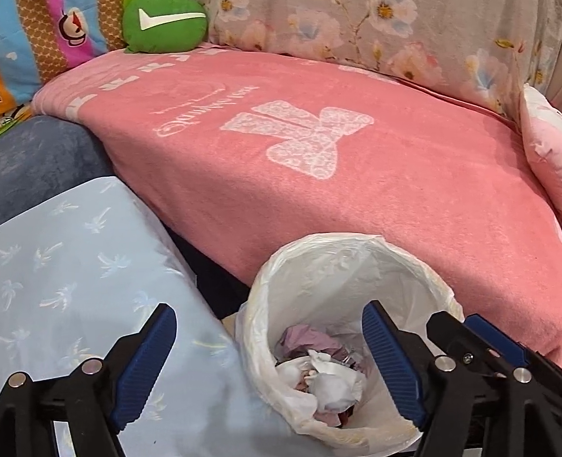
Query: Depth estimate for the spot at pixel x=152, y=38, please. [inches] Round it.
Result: Approximately 34 inches.
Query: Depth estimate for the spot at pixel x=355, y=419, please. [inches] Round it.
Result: Approximately 14 inches.
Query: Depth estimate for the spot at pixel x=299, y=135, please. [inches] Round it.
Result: Approximately 19 inches.
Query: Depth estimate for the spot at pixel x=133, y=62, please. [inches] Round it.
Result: Approximately 31 inches.
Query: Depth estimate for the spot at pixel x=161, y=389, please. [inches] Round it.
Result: Approximately 9 inches.
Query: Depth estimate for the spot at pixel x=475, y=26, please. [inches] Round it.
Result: Approximately 21 inches.
